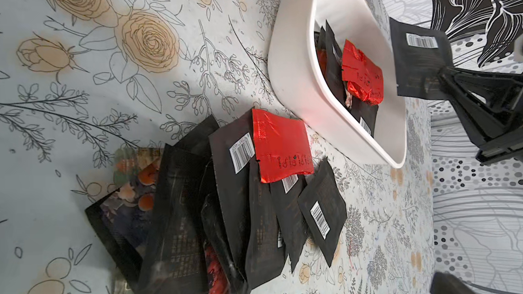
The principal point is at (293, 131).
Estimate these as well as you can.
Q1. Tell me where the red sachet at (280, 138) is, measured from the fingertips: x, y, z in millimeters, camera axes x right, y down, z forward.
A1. (-15, -49, 127)

